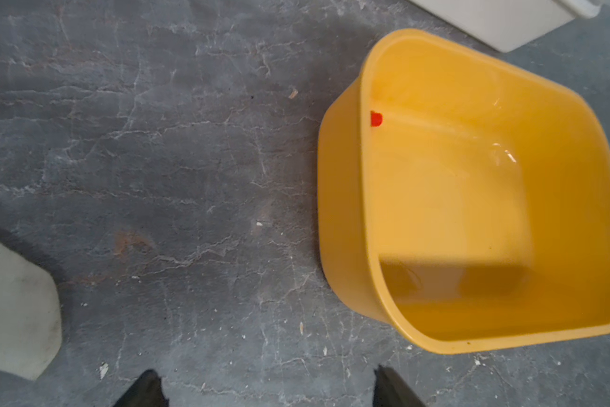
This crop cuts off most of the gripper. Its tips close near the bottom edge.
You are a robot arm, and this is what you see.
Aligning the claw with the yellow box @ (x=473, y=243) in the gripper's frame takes 176 mm right and 54 mm down.
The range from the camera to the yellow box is 263 mm.
